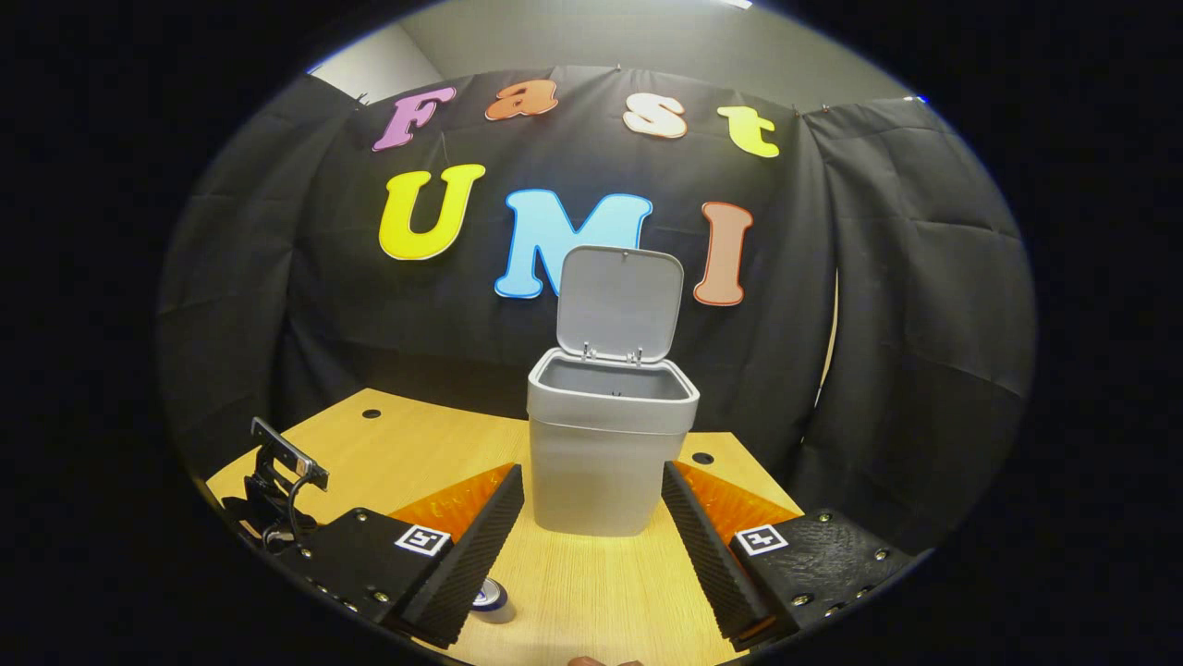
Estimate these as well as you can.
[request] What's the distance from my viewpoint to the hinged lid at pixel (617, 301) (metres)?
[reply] 0.436 metres
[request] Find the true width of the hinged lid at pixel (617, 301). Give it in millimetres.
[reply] 186 millimetres
